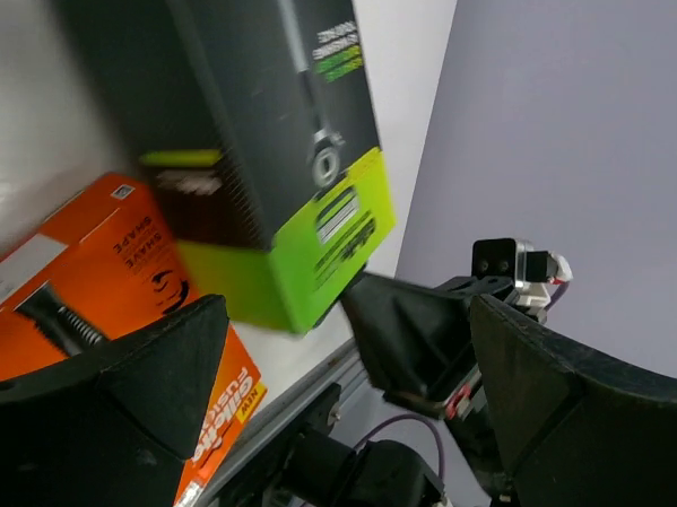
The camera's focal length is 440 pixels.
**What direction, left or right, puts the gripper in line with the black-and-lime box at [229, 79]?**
Left.

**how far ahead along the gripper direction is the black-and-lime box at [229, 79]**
1.8 inches.

